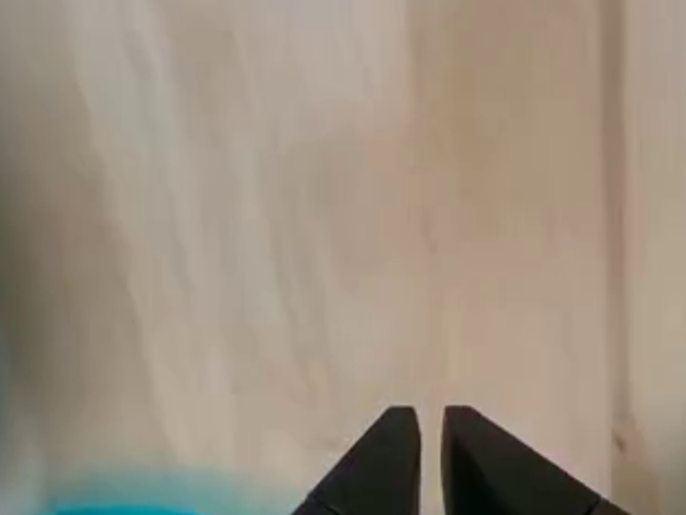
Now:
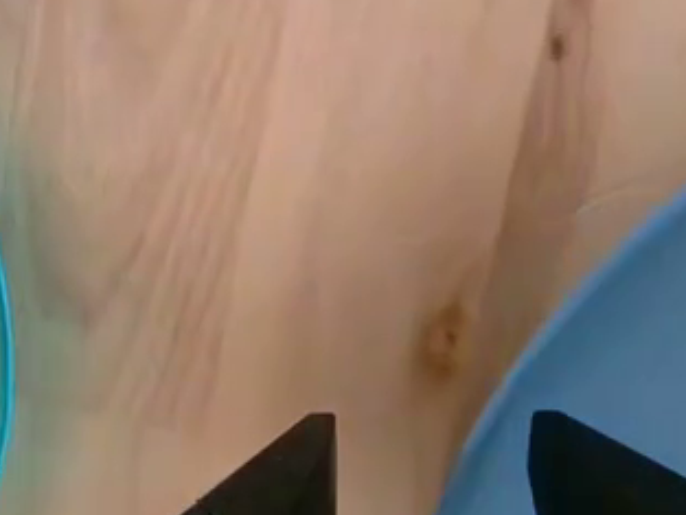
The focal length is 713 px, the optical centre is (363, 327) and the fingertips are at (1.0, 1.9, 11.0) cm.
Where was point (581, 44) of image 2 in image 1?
[633, 441]
